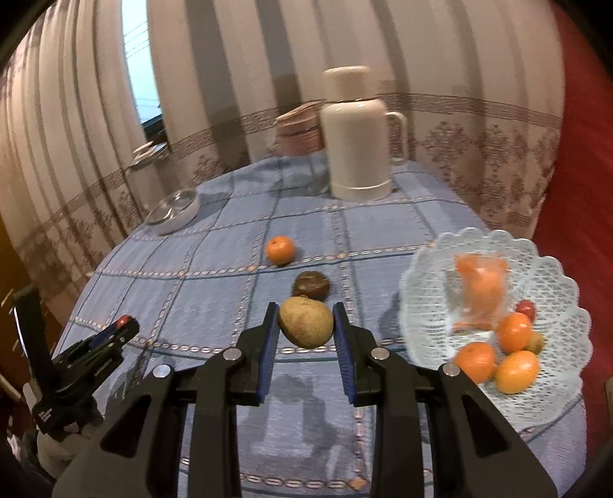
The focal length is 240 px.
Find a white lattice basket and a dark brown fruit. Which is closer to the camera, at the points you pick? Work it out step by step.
White lattice basket: at (431, 300), depth ≈ 20.6 cm
Dark brown fruit: at (311, 284), depth ≈ 25.5 cm
Compare the depths: 20.6 < 25.5
Closer to the camera: white lattice basket
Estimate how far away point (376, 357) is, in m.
0.075
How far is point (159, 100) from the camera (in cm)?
44.0
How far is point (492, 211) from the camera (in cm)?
59.8
